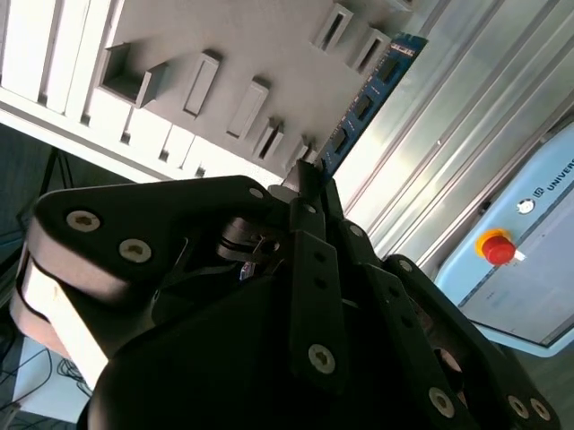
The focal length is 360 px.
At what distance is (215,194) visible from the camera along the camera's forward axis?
0.11 m

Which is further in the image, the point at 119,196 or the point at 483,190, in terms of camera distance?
the point at 483,190

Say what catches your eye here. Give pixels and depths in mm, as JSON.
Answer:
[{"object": "ram", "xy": [367, 104], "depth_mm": 142}, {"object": "tray", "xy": [270, 35], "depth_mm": 295}]

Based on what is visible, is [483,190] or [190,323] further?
[483,190]

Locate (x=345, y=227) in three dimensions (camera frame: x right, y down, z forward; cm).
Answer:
(2.2, 0.5, 13.2)

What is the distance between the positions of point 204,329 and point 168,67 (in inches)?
11.64

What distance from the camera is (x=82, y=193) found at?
0.265 ft

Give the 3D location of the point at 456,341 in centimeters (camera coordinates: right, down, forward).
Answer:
(5.0, 3.8, 10.3)

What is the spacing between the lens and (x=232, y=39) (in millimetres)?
297

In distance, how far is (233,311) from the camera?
0.07 m

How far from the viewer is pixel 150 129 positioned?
0.34 m

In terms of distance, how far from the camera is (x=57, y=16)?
29.4 cm

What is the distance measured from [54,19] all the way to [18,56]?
51 millimetres

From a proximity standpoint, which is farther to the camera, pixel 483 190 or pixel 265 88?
pixel 483 190

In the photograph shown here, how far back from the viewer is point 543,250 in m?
0.38

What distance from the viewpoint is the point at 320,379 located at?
2.47 inches

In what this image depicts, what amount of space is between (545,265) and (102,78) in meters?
0.48

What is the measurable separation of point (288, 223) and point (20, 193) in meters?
1.52
